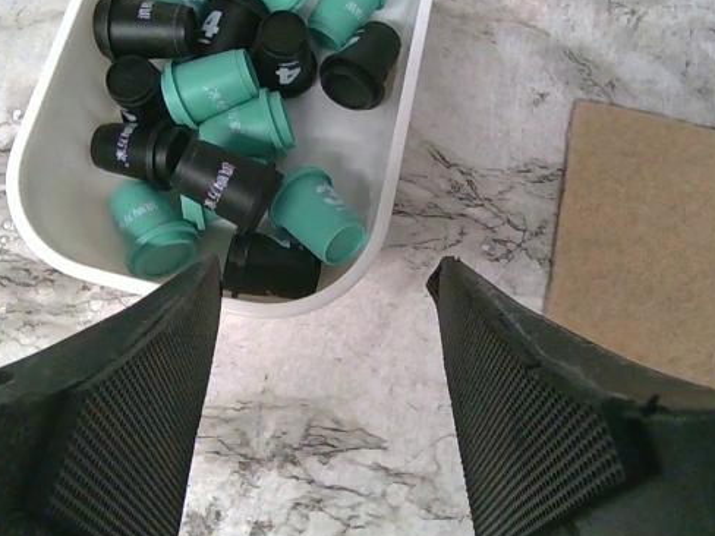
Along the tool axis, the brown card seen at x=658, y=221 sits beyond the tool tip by 10 centimeters.
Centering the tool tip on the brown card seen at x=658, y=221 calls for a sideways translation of 17 centimeters right.
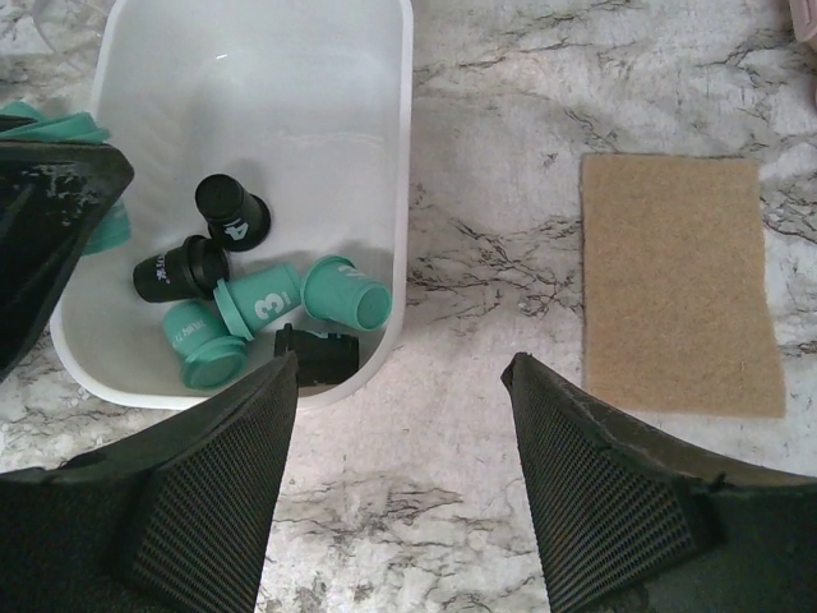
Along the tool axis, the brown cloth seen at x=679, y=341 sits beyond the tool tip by 8 centimeters.
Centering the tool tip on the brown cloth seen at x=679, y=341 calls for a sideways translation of 15 centimeters right.
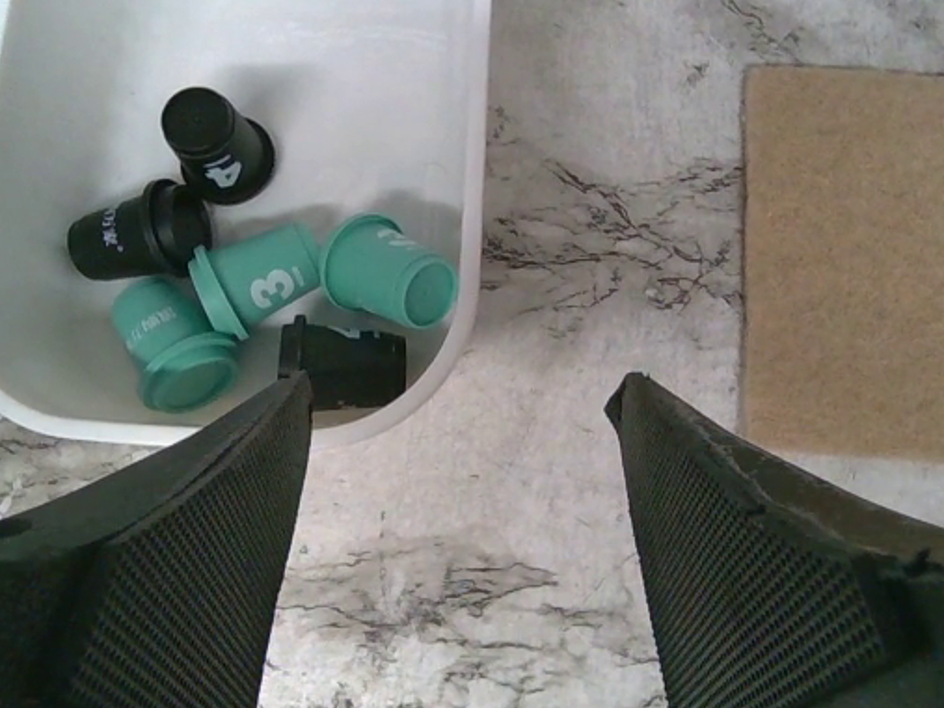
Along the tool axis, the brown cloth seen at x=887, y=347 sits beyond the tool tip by 8 centimeters.
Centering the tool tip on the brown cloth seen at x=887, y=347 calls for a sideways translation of 15 centimeters right.
